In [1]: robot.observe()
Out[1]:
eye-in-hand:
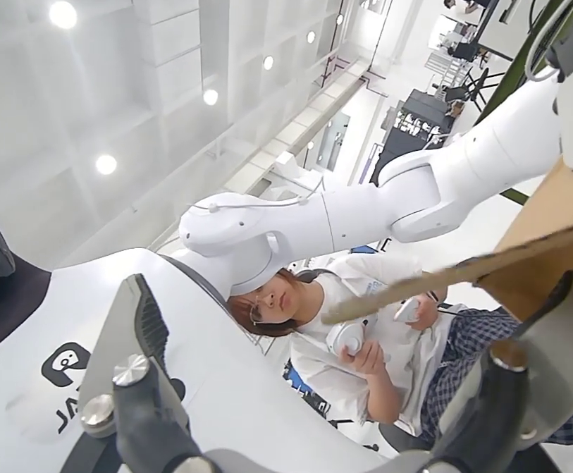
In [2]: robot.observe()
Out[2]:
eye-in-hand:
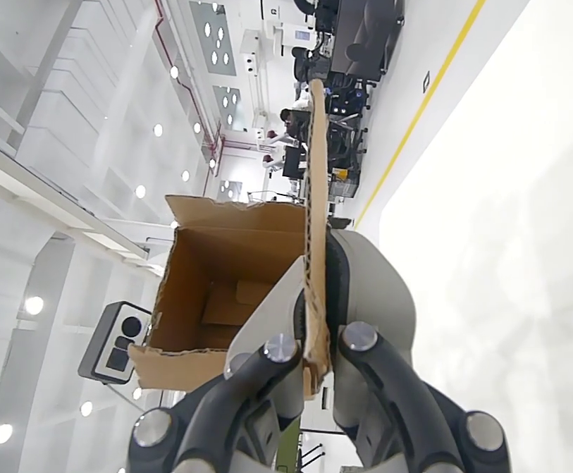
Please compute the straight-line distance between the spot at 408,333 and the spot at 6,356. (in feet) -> 19.2 ft
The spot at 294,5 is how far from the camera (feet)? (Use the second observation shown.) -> 10.2 ft
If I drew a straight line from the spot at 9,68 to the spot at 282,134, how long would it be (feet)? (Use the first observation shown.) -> 13.1 ft
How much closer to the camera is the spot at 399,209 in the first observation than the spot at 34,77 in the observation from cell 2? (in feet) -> 13.9 ft
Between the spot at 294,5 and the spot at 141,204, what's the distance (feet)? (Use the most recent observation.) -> 15.0 ft
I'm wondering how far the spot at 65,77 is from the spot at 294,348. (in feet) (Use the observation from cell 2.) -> 19.1 ft
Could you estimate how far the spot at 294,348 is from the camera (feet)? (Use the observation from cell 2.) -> 0.3 ft
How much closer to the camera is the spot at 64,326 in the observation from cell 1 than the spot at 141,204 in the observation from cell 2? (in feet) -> 20.3 ft
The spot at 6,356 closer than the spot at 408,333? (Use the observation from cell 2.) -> no
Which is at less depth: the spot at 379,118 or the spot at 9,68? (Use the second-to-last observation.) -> the spot at 9,68
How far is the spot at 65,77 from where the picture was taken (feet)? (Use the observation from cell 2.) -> 15.4 ft
